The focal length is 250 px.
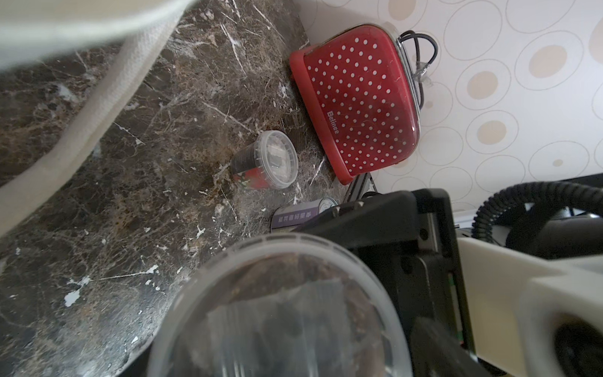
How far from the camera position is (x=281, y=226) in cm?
35.9

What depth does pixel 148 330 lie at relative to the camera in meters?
0.22

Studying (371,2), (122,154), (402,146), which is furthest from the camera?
(371,2)

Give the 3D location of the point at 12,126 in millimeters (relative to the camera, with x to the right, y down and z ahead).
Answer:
(-200, -40, 176)

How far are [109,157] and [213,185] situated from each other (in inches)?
4.16

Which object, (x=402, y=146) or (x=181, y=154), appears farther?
(x=402, y=146)

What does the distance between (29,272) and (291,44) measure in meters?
0.52

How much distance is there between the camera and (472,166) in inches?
26.21

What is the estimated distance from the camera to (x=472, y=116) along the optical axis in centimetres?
61.1

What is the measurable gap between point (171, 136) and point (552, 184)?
0.30 meters

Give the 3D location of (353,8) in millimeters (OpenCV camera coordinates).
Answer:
(123, -401, 597)

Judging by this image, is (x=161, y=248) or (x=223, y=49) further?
(x=223, y=49)

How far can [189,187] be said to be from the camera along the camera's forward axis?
10.89 inches

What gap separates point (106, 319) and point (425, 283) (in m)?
0.23

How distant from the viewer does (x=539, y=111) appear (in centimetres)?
55.5

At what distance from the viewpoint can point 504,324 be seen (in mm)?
100

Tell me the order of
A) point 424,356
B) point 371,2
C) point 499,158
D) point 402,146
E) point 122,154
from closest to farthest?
point 424,356
point 122,154
point 402,146
point 371,2
point 499,158

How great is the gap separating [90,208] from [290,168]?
20.5cm

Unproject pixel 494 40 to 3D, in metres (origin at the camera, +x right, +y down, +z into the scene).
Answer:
(0.407, -0.293, 0.528)

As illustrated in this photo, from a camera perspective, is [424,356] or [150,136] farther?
[150,136]

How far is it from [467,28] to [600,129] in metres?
0.35

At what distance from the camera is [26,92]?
18.4cm

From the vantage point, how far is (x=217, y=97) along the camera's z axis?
33.5 centimetres
